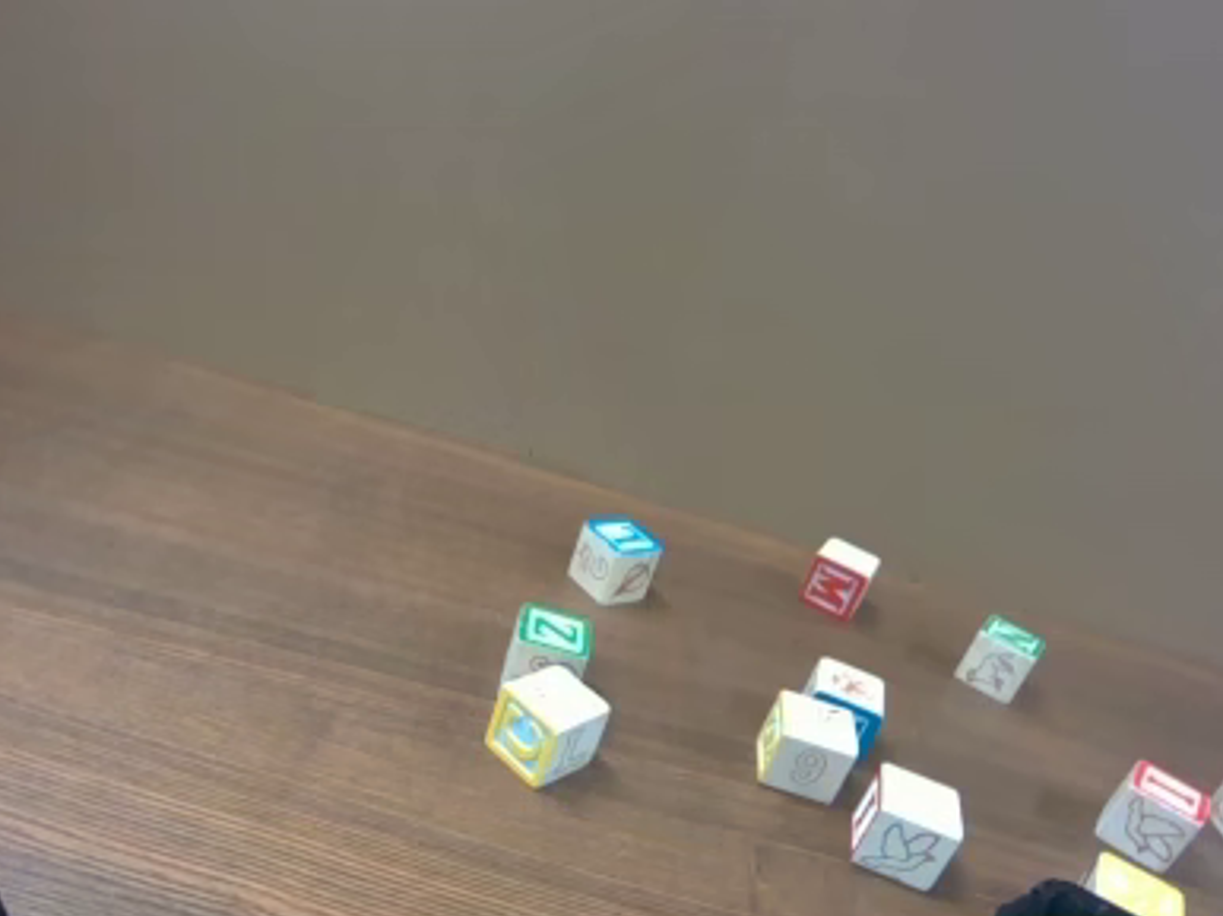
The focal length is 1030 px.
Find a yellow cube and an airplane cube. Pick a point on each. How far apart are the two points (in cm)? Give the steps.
Yellow cube: at (1129, 876), depth ≈ 37.5 cm
Airplane cube: at (910, 809), depth ≈ 37.5 cm
Offset in the image plane ≈ 8.5 cm
Depth offset = 37.5 − 37.5 = 0.0 cm
Distance = √(offset in the image plane² + depth offset²) = √(8.5² + 0.0²) = 8.5 cm
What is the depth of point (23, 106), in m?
0.574
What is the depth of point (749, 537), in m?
0.623
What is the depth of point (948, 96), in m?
0.511
